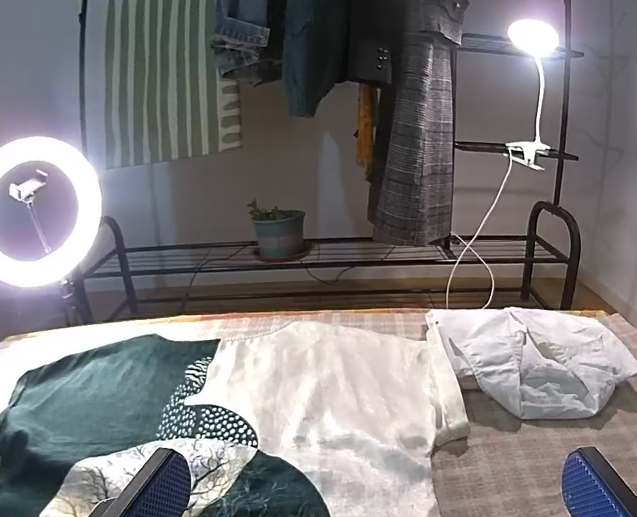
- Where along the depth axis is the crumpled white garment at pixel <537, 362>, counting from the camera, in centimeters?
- 45.4 cm
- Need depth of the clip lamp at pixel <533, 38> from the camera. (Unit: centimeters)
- 79.4 cm
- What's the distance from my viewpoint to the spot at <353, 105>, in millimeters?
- 1485 mm
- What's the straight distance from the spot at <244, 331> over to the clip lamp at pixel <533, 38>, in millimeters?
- 830 mm
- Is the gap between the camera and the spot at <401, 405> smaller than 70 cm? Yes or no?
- yes
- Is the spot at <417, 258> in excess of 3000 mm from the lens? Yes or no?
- no
